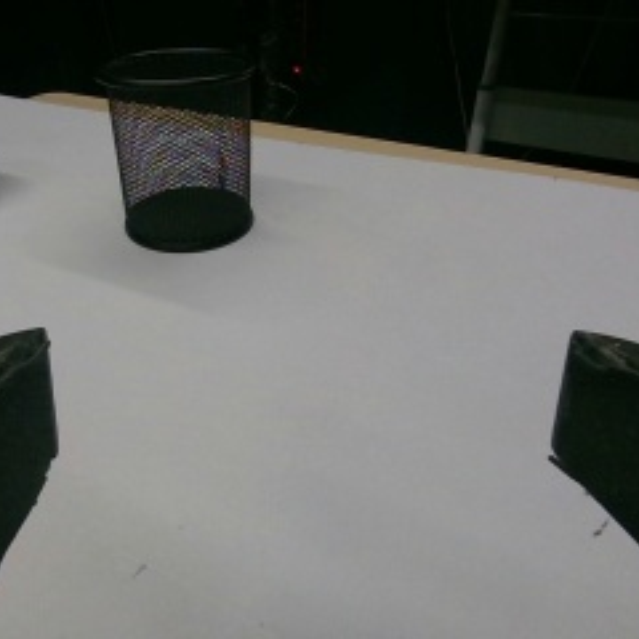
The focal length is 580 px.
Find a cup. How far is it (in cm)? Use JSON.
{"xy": [179, 107], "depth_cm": 29.7}
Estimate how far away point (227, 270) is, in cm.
32.8
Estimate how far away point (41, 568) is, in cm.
18.2
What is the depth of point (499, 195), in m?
0.399
